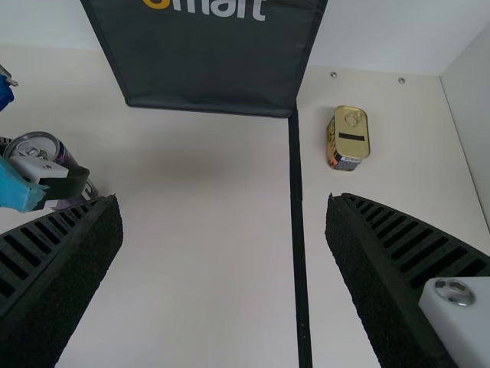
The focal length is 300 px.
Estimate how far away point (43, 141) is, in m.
0.316
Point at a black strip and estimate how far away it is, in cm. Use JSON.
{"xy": [295, 156], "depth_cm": 50.9}
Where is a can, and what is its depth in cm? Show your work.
Pixel: (347, 134)
Edges: (348, 106), (348, 170)
Span in pixels = 170 - 106 = 64 px
Physical span ≈ 10.8 cm
Distance from the camera = focal length * physical span / span in pixels = 300 * 10.8 / 64 = 50.6 cm
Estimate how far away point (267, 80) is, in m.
0.469
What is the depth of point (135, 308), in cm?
39.1
